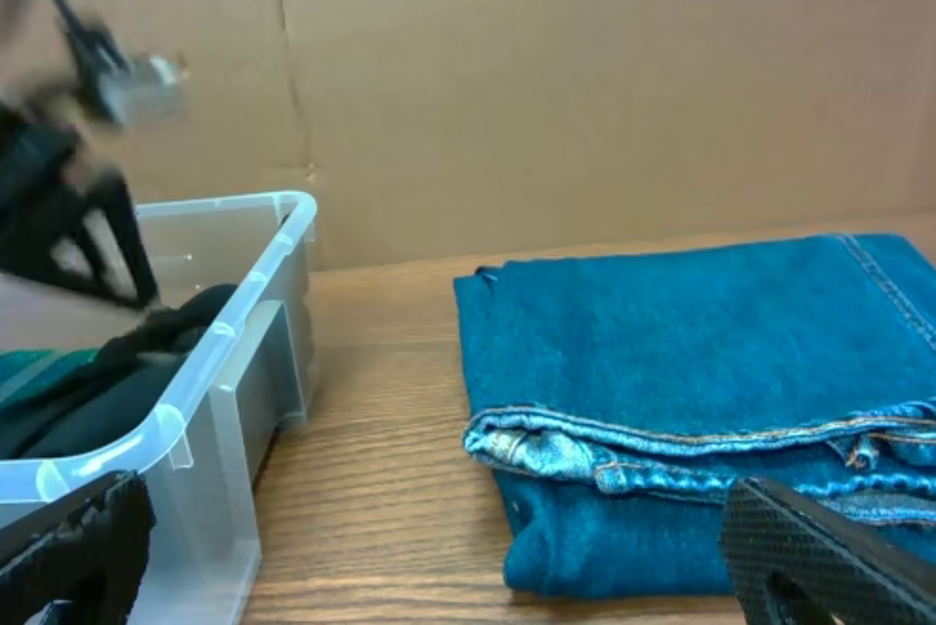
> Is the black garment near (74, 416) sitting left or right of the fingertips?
Left
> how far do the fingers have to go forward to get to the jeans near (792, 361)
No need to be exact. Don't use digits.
Twenty-one centimetres
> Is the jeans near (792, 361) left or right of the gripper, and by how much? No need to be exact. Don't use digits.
Right: nineteen centimetres
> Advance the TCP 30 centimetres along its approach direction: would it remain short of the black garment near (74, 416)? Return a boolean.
False
